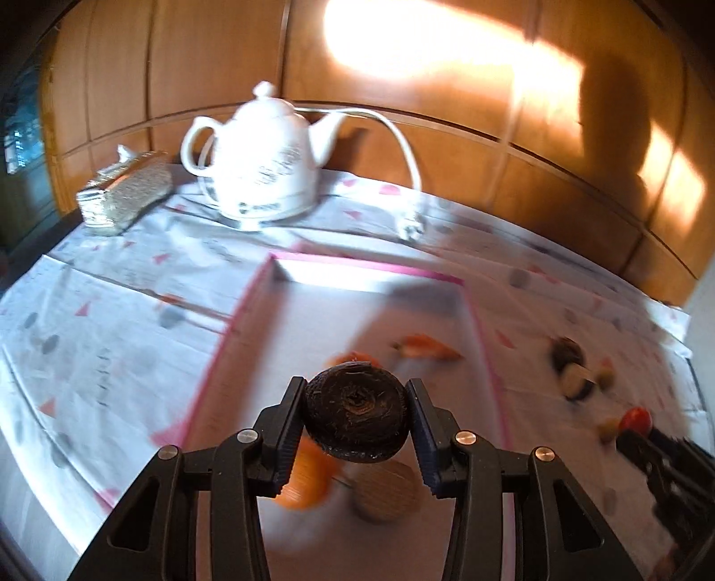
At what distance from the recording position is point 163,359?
0.609ft

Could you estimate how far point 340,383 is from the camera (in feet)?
0.350

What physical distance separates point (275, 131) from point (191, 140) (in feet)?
0.458

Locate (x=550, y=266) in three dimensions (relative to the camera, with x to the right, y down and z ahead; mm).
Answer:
(333, -77, 376)

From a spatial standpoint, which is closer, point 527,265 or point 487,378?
point 487,378

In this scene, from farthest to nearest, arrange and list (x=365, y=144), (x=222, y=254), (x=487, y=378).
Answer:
(x=365, y=144), (x=222, y=254), (x=487, y=378)

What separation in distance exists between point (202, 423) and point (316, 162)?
0.338 meters

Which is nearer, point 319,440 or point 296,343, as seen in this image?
point 319,440

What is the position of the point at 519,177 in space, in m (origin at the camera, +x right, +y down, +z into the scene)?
(0.284, -0.231, 0.370)

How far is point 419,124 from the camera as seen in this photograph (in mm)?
359

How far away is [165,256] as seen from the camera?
282 mm

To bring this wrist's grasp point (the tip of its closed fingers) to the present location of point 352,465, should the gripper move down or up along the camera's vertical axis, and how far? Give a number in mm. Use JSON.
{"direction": "down", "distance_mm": 59}

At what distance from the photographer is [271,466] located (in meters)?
0.070

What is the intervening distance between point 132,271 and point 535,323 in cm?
49.6

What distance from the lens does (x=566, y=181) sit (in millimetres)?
338

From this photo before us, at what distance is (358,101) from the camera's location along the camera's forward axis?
13.83 inches

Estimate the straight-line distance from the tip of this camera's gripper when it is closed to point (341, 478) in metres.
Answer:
0.066

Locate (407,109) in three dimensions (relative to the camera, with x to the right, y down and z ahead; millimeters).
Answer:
(84, -323, 345)

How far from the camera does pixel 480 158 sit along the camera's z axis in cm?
37.2

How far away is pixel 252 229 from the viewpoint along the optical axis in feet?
1.119

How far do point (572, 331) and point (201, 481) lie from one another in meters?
0.395

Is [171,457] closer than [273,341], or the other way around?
[171,457]

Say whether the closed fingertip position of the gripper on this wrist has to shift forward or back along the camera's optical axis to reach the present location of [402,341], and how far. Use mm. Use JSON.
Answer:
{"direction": "forward", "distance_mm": 73}

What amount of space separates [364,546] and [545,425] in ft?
0.578

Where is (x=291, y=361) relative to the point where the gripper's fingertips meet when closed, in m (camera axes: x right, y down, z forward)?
(-0.047, 0.003, 0.068)

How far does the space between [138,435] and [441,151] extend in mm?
524

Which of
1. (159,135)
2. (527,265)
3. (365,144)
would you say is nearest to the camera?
(527,265)
